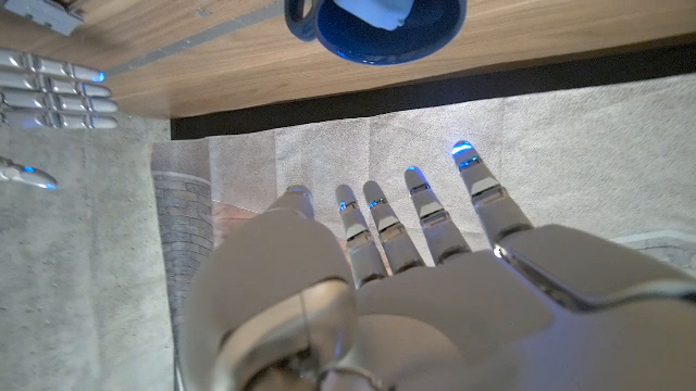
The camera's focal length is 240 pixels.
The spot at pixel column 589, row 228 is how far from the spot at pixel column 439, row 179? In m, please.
Approx. 0.210m

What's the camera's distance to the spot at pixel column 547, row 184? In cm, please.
Approx. 35.4cm

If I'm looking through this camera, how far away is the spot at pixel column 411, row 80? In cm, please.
Approx. 45.3cm

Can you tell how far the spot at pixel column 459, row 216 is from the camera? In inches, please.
Approx. 15.8in

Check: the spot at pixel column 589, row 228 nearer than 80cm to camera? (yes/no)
Yes

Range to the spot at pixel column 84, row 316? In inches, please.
Approx. 26.5in

